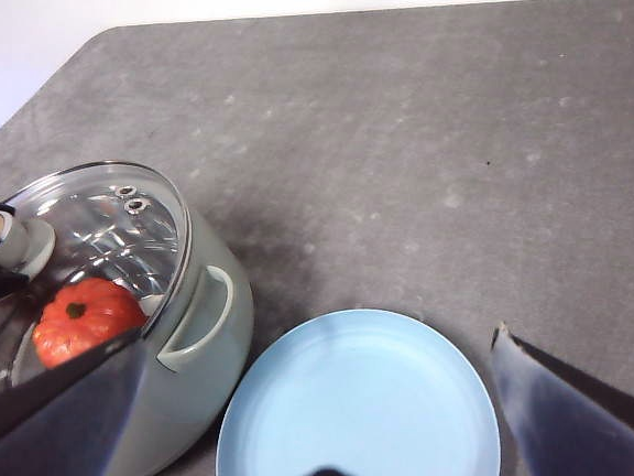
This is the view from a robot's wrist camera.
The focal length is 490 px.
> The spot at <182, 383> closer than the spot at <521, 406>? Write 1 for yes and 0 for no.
0
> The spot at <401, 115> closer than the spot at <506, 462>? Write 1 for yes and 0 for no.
0
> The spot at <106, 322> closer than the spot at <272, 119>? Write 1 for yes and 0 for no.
1
